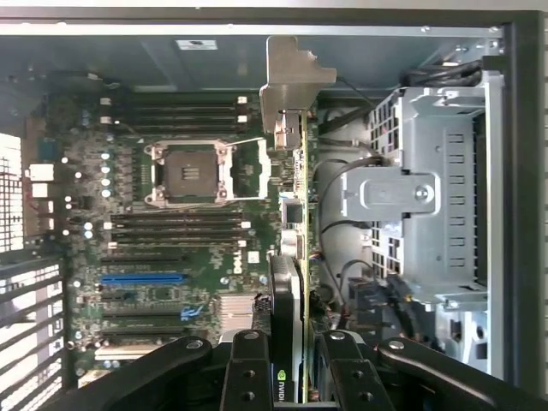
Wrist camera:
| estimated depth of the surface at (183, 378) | 9 centimeters. |
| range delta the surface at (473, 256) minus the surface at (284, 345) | 18 centimeters. |
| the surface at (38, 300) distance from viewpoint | 33 centimeters. |
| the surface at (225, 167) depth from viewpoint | 37 centimeters. |
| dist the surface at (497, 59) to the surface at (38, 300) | 45 centimeters. |
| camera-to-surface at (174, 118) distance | 38 centimeters. |
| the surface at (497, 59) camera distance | 24 centimeters. |
